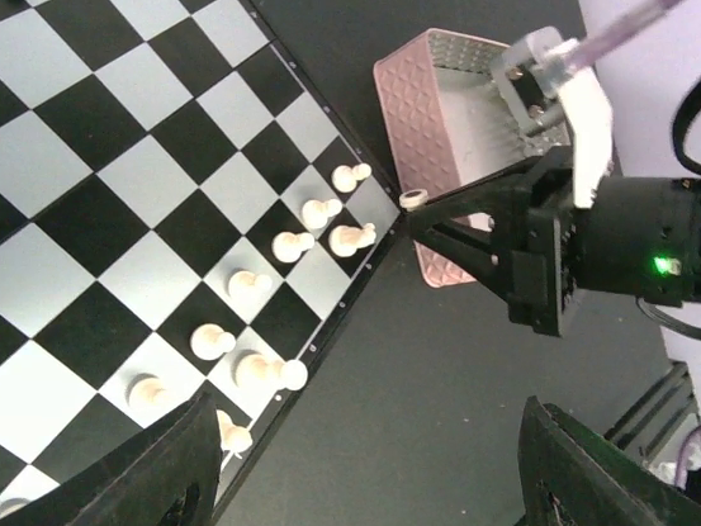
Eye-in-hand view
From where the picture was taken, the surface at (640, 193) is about 212 millimetres away.
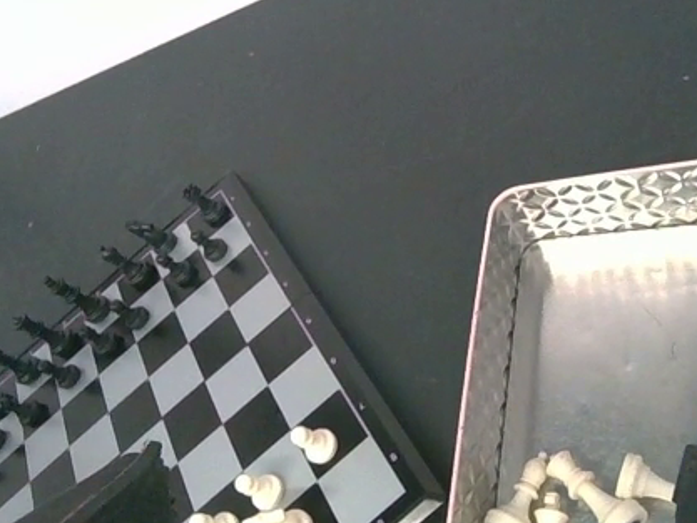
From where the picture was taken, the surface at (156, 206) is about 514 millimetres away.
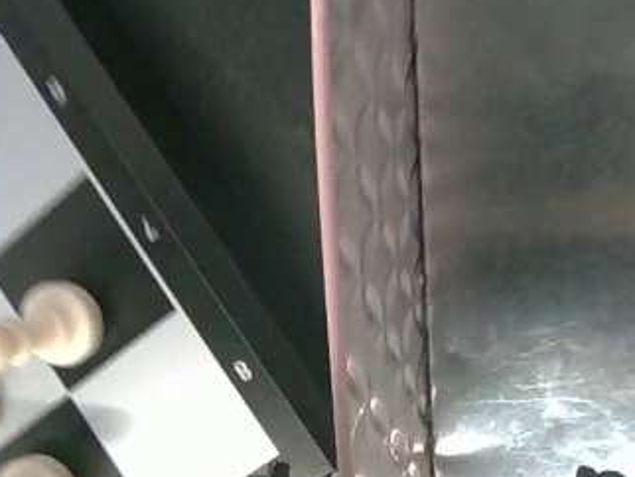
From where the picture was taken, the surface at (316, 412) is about 141 millimetres away.
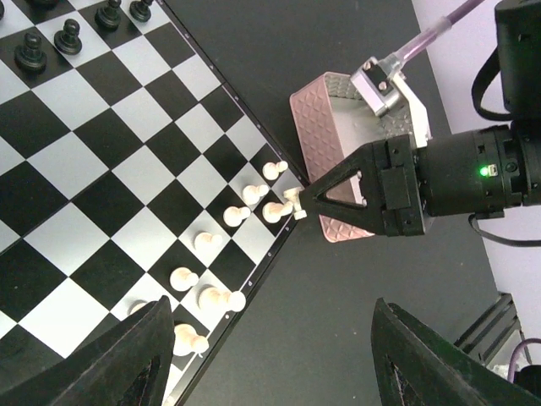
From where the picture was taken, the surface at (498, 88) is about 600 millimetres away.
